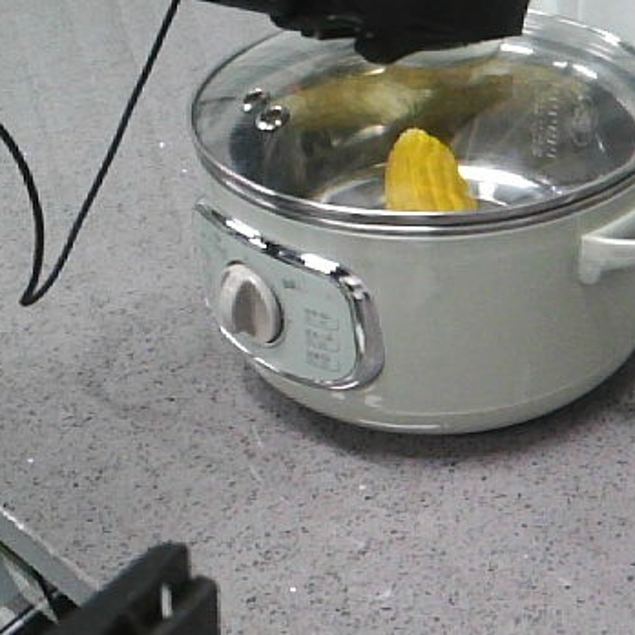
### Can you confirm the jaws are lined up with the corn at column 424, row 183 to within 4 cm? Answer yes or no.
Yes.

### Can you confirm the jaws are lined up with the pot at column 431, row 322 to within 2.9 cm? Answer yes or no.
No.

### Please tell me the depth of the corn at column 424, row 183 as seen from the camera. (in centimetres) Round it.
48 cm.

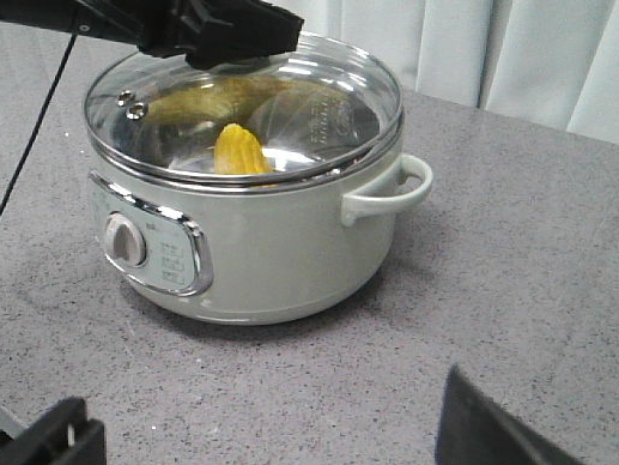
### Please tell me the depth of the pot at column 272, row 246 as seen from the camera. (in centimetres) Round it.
39 cm.

